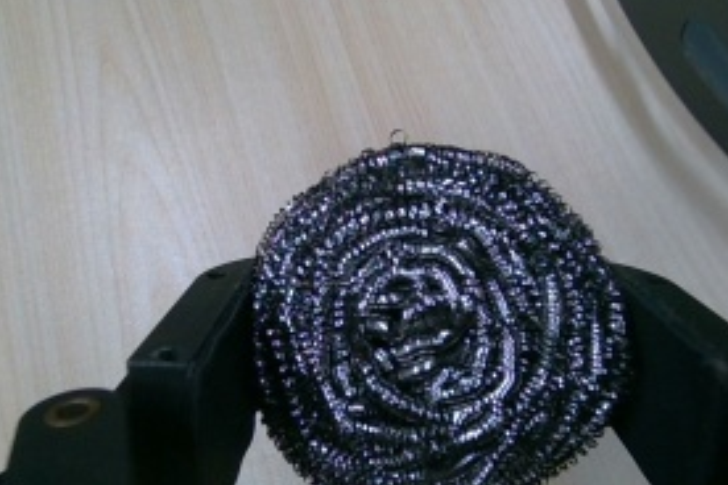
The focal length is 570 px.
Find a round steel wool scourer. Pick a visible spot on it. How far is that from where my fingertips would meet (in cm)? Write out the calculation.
Where the fingertips would meet: pixel (415, 299), depth ≈ 11.2 cm
Round steel wool scourer: pixel (444, 357), depth ≈ 7.0 cm
Ahead = object depth - fingertip depth = 7.0 - 11.2 = -4.2 cm
Right of the fingertips ≈ 0.0 cm
Down from the fingertips ≈ 0.4 cm
Total distance = sqrt(ahead^2 + right^2 + down^2) = sqrt((-4.2)^2 + 0.0^2 + 0.4^2) = 4.2 cm
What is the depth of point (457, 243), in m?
0.07
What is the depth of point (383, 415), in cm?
7.0
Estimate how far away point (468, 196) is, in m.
0.07
